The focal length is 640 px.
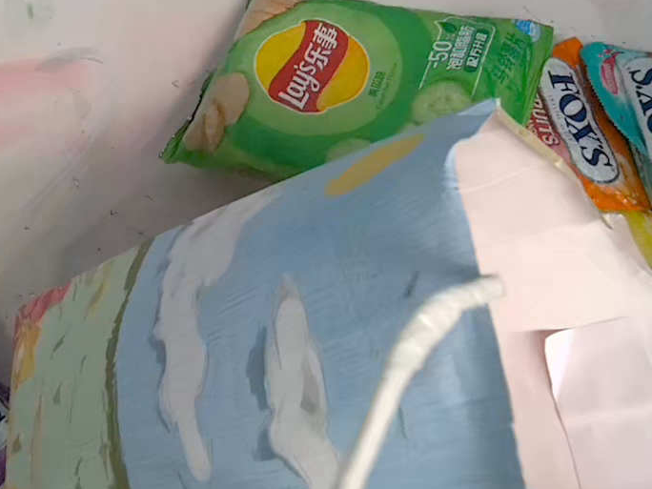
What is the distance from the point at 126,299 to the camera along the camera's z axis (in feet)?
0.727

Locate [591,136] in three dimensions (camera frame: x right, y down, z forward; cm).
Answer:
(16.6, -6.7, 45.8)

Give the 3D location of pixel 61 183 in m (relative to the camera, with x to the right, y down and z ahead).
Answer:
(-0.195, -0.040, 0.438)

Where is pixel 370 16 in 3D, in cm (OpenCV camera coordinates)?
(2.7, -14.7, 44.7)

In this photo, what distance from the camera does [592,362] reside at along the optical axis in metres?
0.277

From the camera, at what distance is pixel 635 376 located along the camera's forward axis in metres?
0.271

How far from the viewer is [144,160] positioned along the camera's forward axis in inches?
17.89

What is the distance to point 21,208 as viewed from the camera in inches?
16.83

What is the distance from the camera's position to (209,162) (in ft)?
1.375

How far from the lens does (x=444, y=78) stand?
41.9cm

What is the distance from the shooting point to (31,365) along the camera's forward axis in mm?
275

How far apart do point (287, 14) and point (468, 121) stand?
12.97 inches

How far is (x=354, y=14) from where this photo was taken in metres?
0.450
